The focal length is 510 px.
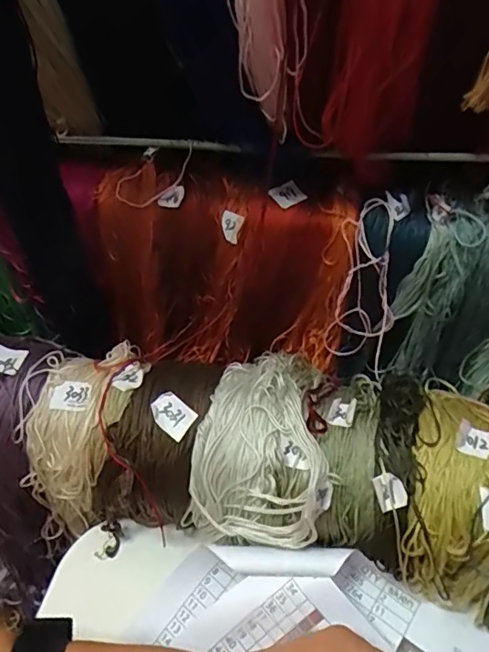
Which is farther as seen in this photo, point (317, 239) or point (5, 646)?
point (317, 239)

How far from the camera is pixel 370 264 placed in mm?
383

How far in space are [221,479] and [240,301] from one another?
0.572ft

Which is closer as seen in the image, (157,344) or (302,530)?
(302,530)

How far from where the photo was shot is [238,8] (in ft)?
0.95

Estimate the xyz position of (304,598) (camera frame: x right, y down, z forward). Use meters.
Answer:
(0.034, 0.156, 0.293)

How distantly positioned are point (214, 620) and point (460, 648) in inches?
5.71

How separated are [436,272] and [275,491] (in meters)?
0.20

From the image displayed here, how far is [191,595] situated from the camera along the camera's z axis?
315 mm

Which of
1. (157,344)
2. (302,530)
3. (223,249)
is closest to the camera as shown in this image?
(302,530)

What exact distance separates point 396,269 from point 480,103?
0.12 metres

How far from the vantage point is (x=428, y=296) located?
400 mm

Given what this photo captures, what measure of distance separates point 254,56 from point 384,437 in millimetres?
240

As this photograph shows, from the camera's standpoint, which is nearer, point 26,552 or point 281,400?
point 281,400

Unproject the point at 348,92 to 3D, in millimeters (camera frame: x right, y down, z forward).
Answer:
(62, -139, 305)

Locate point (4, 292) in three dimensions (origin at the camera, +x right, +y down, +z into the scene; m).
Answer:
(-0.242, -0.034, 0.513)

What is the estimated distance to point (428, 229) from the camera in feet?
1.23

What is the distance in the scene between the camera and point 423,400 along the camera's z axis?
309 millimetres

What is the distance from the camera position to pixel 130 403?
1.039ft

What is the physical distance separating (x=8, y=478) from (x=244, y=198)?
10.40 inches

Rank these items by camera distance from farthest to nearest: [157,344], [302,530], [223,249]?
[157,344] → [223,249] → [302,530]

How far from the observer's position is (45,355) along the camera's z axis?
347 mm

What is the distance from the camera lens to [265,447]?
0.29 metres
